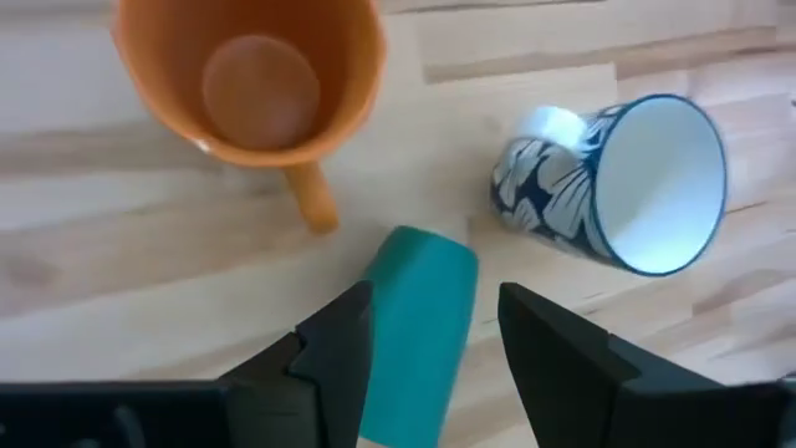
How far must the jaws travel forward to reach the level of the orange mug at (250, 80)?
about 134 mm
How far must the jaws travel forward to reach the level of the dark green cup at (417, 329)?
about 65 mm
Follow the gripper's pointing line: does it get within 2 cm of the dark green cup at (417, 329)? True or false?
false
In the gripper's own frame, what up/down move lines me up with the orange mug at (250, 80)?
up by 56 mm
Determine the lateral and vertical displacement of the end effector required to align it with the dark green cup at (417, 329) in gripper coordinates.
left by 3 mm; down by 54 mm
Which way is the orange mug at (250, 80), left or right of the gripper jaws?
left
